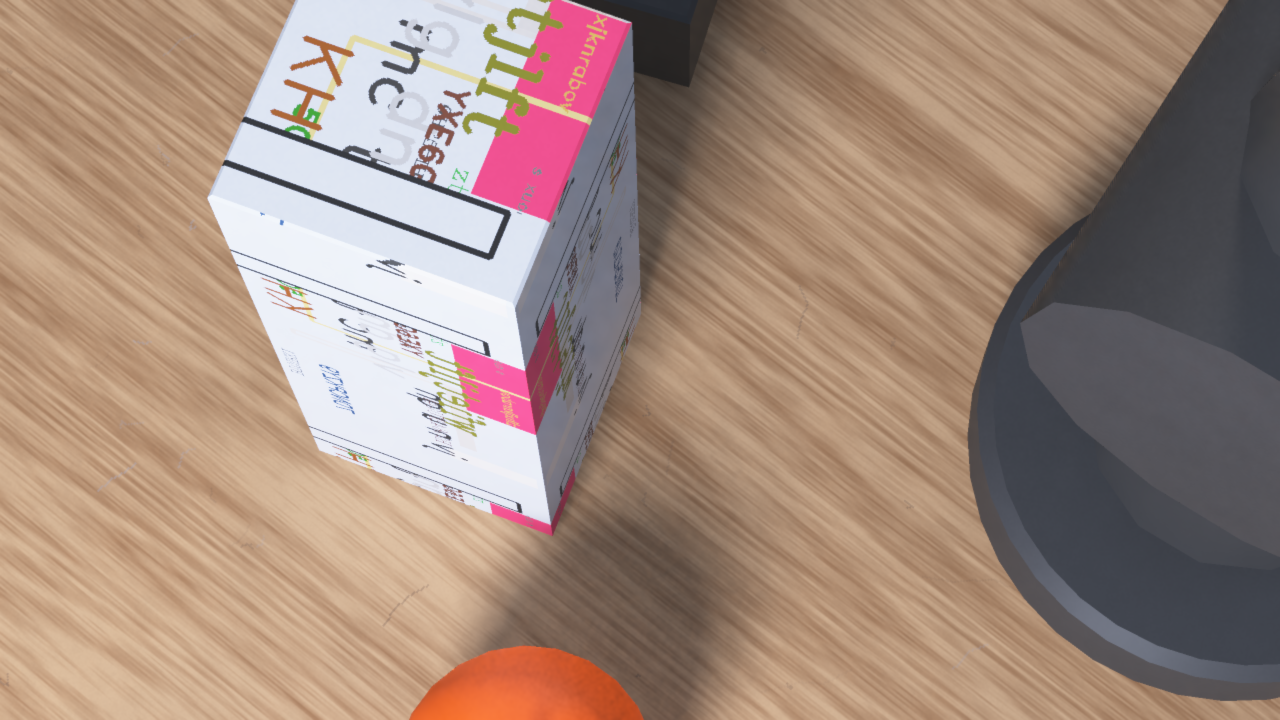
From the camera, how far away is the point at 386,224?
0.624 meters

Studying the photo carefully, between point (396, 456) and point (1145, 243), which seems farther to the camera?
point (396, 456)

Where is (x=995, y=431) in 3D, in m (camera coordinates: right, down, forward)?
(0.095, 0.019, 0.792)

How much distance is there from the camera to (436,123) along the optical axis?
63.1 cm

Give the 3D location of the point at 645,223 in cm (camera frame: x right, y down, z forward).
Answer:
(0.2, -3.9, 84.7)

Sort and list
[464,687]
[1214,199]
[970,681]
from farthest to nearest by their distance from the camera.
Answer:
[970,681]
[464,687]
[1214,199]

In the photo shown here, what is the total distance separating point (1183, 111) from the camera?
24.87 inches

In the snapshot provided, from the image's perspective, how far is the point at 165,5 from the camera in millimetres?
868

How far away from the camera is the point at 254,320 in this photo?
84.0 centimetres

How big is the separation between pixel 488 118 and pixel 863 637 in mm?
241

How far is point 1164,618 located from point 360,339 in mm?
232

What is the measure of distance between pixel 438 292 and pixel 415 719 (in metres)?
0.170

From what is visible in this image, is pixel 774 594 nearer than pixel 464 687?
No

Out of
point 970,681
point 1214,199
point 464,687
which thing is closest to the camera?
point 1214,199

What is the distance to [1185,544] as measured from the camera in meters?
0.775

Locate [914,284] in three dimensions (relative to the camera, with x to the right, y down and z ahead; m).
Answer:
(0.078, -0.022, 0.841)

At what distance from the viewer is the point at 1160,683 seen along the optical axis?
31.35 inches

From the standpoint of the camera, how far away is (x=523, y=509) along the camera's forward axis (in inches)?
31.55

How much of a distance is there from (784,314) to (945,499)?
0.229ft

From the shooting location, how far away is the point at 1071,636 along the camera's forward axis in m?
0.800

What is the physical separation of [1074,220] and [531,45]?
0.259m

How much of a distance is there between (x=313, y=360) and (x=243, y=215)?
0.344 ft
